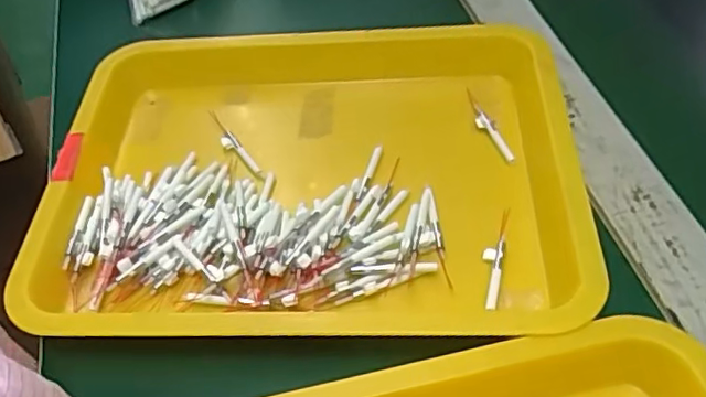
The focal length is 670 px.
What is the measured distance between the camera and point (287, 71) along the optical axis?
1.711ft

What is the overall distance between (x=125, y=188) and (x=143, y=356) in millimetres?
129

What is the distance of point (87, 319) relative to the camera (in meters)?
0.351

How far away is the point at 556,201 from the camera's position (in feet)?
1.295

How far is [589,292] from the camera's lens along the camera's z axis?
0.345 m

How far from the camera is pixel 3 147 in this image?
59.0cm

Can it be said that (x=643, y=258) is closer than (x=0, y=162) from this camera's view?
Yes

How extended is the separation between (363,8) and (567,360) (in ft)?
1.362

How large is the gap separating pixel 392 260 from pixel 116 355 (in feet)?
0.546

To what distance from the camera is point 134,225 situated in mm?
413

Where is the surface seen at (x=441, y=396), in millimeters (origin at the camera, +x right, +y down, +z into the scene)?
(44, 98, 324)

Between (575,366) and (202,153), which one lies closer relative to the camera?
(575,366)

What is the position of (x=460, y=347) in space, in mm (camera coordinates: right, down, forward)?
(53, 75, 331)

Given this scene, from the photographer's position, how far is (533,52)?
48.4cm

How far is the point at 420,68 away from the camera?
515mm

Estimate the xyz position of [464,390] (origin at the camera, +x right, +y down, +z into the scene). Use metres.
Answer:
(0.055, 0.095, 0.324)

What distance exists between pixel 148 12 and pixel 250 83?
0.149 meters

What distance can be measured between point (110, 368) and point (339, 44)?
28.9 cm

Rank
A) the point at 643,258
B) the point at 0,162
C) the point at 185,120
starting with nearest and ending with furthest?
the point at 643,258
the point at 185,120
the point at 0,162

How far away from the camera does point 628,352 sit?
0.319 meters

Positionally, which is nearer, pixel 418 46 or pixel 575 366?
pixel 575 366

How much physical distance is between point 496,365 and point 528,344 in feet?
0.065

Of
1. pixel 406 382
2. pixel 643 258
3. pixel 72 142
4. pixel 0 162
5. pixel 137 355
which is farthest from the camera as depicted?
pixel 0 162
